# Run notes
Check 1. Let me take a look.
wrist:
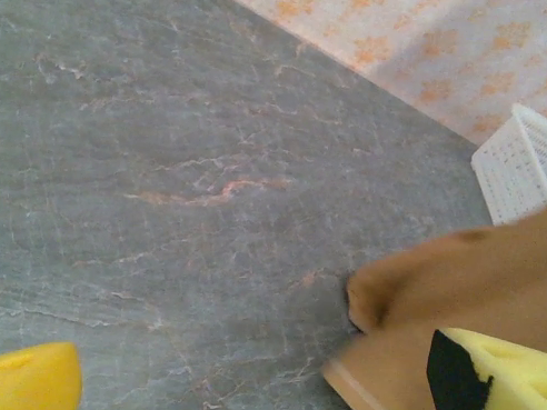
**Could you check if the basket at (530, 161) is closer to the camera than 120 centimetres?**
Yes.

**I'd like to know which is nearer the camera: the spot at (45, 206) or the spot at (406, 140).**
The spot at (45, 206).

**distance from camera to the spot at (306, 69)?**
56.7 centimetres.

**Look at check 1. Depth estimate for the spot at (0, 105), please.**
30.4 centimetres.

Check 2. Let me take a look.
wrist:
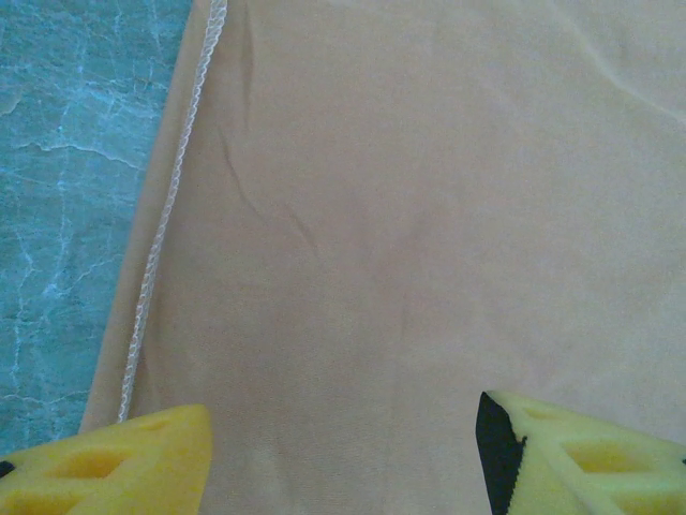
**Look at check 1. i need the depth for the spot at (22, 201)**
28.8 centimetres.

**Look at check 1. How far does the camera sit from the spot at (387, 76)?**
66.7 centimetres.

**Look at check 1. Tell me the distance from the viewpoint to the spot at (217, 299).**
35.1 centimetres.

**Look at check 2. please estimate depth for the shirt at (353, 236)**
15.0 centimetres.

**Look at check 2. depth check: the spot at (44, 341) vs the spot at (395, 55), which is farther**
The spot at (395, 55).

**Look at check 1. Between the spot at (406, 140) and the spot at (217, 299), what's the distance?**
41.8 centimetres.

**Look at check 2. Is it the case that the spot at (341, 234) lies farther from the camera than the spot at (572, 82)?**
No.

